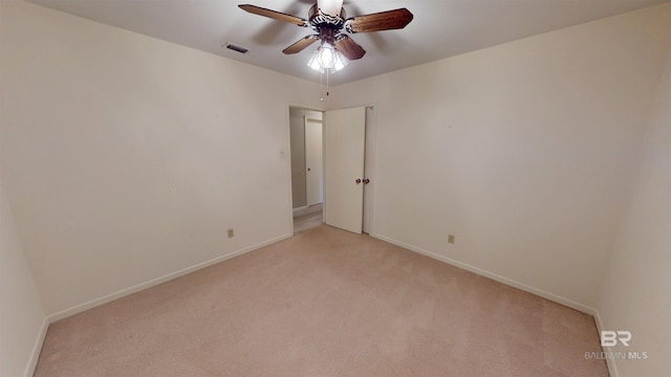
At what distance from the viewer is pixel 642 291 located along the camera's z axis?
1.29 m

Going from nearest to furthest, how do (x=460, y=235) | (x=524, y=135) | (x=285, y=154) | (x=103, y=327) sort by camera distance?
(x=103, y=327), (x=524, y=135), (x=460, y=235), (x=285, y=154)

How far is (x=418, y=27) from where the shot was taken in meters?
1.82

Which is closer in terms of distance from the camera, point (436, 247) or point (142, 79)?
point (142, 79)

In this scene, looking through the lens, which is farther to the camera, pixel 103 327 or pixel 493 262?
pixel 493 262

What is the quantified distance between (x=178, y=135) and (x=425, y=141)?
2.72m

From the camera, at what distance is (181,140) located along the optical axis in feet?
7.50

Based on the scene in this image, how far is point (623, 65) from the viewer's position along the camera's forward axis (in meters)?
1.63

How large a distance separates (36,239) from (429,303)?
126 inches

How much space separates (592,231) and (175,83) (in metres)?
3.94

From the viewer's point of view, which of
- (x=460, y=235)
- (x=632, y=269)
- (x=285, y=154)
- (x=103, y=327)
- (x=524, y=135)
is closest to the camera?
(x=632, y=269)

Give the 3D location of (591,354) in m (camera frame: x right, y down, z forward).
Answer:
(1.77, 1.15, 1.55)

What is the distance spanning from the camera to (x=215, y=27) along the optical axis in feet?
6.09

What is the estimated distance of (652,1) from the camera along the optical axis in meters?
1.46

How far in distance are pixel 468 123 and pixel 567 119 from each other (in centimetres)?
75

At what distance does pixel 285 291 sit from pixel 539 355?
200 centimetres

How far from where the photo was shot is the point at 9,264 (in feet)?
4.66

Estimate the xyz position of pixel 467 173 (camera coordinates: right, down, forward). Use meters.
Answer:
(1.44, -0.17, 2.46)

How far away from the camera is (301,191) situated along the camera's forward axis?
4922mm

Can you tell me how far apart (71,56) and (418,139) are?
10.6 feet

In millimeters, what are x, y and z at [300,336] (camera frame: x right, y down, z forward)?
(-262, 1109, 1678)

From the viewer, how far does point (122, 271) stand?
2.07 meters
